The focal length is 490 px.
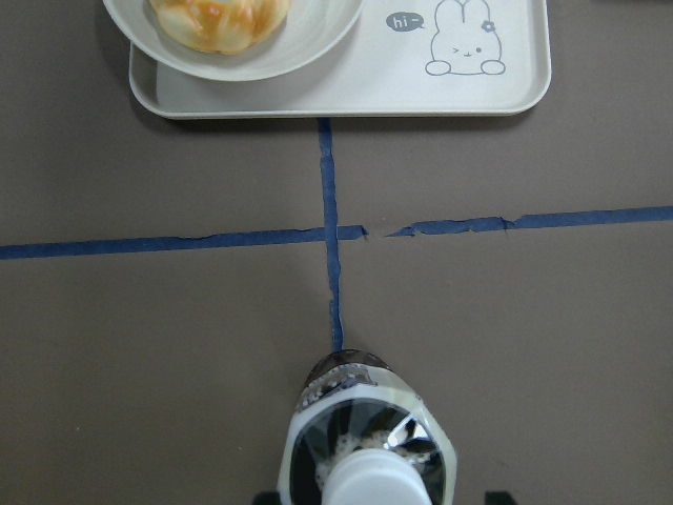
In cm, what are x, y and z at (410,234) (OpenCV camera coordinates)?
(5.3, -1.2, 35.3)

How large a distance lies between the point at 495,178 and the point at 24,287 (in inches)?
13.80

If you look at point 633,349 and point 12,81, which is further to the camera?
point 12,81

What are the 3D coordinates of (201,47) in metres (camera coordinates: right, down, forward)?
(-0.096, -0.143, 0.343)

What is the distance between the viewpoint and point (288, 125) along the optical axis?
0.36 metres

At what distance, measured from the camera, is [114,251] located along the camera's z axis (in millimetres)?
351

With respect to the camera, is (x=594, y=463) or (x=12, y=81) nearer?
(x=594, y=463)

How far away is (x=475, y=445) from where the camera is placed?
1.098ft

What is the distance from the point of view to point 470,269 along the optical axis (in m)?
0.35

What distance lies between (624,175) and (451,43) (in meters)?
0.16

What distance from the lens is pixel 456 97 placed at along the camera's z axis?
1.196 feet

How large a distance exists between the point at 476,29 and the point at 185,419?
0.36 meters

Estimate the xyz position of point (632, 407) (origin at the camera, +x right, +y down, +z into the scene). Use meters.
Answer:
(0.206, 0.109, 0.338)

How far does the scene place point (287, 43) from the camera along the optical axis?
0.36m

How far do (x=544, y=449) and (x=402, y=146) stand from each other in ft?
0.77

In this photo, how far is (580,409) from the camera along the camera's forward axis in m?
0.34

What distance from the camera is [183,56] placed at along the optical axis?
35.1 cm

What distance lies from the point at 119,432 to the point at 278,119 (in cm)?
25.0

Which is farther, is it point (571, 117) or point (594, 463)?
point (571, 117)

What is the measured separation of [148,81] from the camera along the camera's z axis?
0.36 metres
